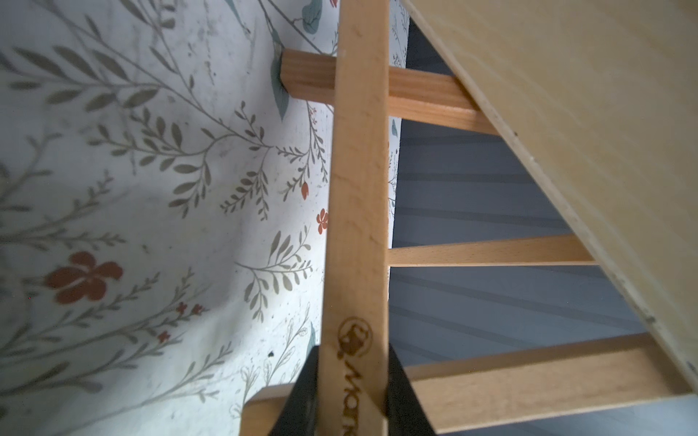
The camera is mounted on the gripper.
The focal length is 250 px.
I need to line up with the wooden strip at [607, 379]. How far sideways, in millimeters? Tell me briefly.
Close to 95 millimetres to the right.
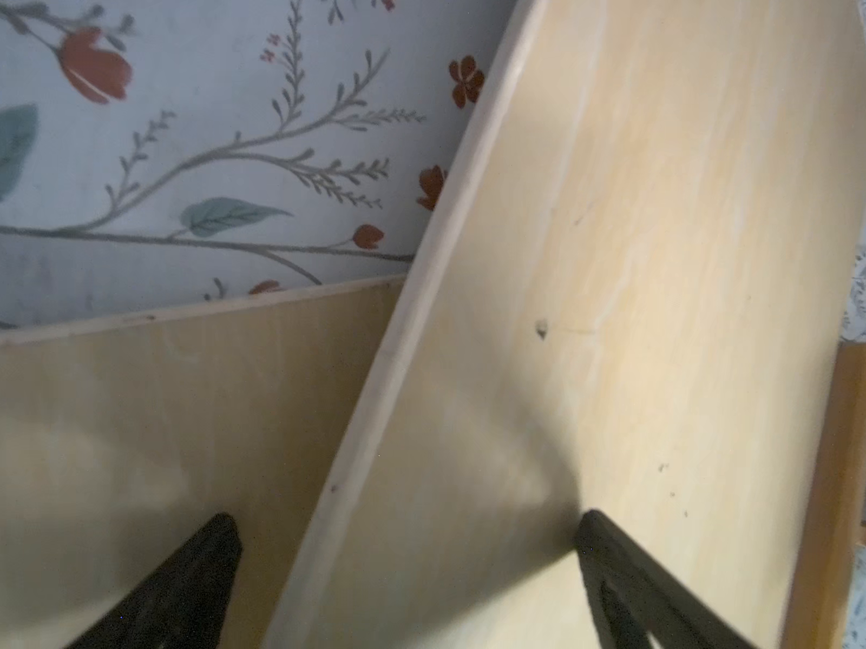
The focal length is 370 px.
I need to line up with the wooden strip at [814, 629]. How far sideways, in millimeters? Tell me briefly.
Close to 210 millimetres to the right.
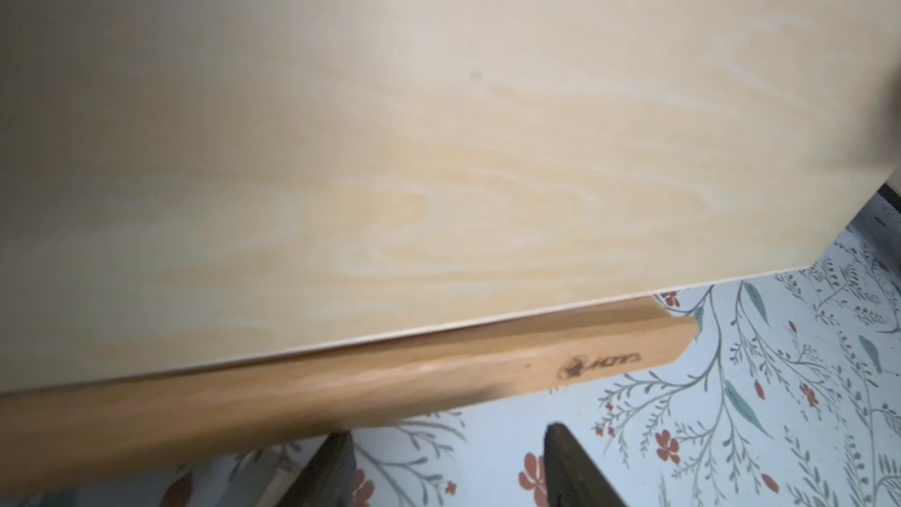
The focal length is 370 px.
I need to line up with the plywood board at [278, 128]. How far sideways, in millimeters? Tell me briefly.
Close to 26 millimetres to the left.
